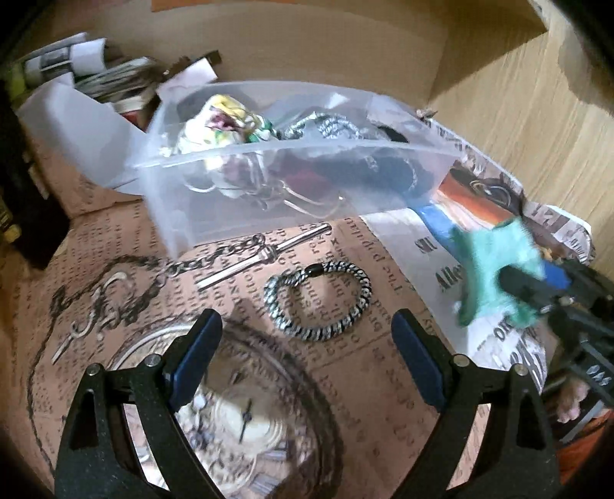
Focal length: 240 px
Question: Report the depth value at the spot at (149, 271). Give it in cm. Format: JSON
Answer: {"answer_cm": 13.8}

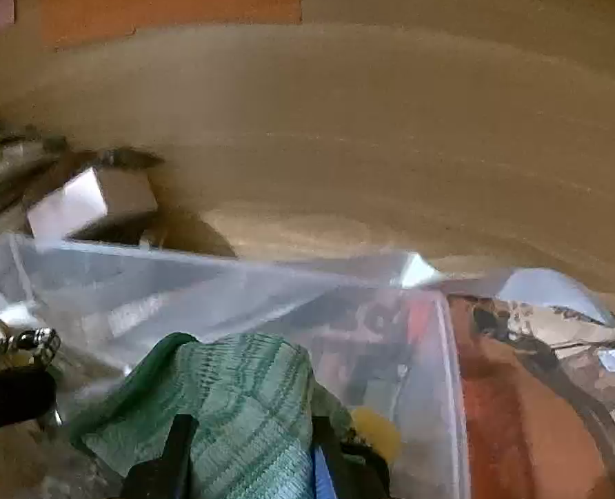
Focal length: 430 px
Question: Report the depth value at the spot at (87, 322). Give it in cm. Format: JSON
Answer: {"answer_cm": 25.6}

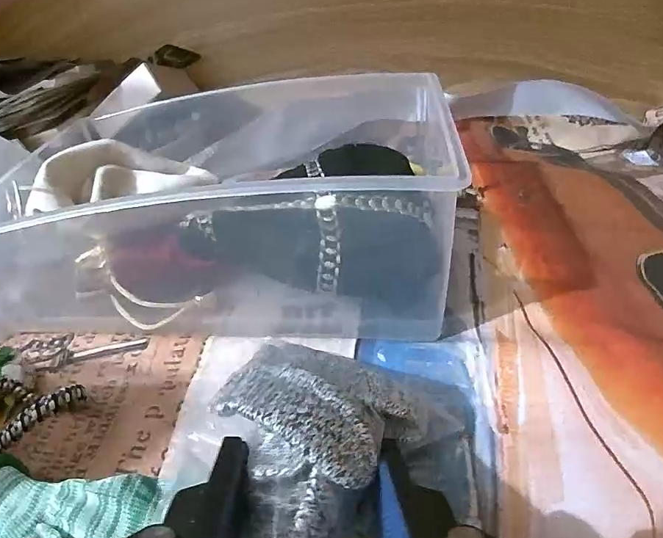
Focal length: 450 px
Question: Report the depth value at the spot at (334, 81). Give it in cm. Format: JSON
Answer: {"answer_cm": 26.8}

